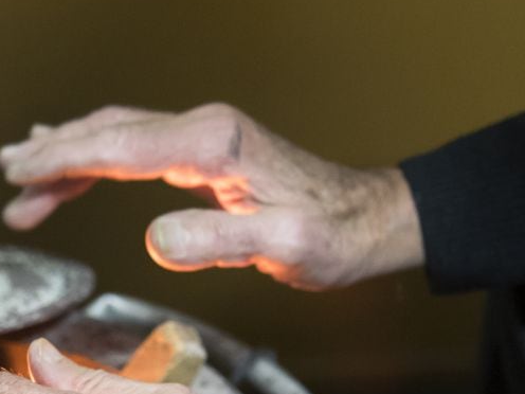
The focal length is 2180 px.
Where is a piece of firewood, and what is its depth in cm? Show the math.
Pixel: (167, 355)
Edge pixels: (122, 372), (200, 342)
Apparent span = √((200 − 122)² + (372 − 342)²) = 84 px
True span ≈ 3.6 cm
Depth = focal length × true span / apparent span = 2180 × 3.6 / 84 = 93.4 cm
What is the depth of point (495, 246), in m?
1.04
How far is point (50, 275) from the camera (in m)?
1.01
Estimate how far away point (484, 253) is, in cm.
104.6
